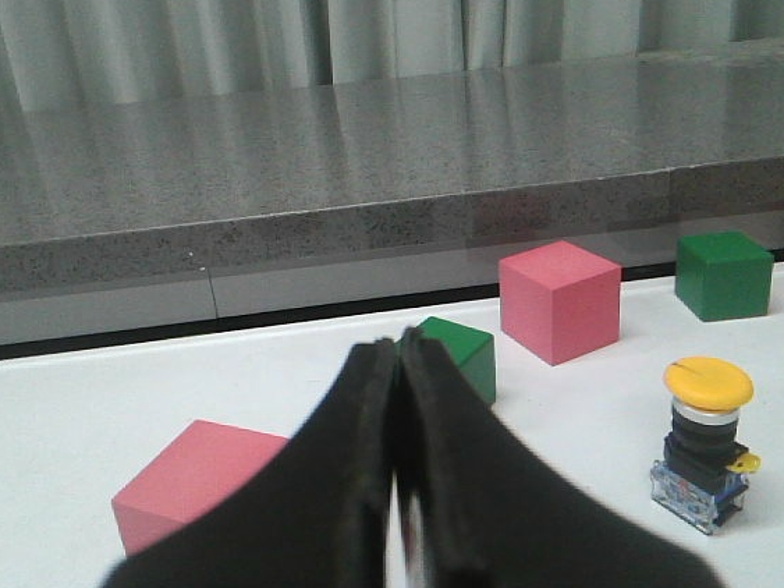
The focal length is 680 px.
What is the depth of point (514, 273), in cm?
48.5
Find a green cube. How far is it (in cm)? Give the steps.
Location: (723, 271)
Endpoints: (724, 233), (724, 319)
Apparent size = 319 - 233 = 86 px
Physical size ≈ 6.5 cm
Depth = focal length × physical size / apparent size = 680 × 6.5 / 86 = 51.4 cm
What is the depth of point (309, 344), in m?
0.525
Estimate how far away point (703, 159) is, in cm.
54.7
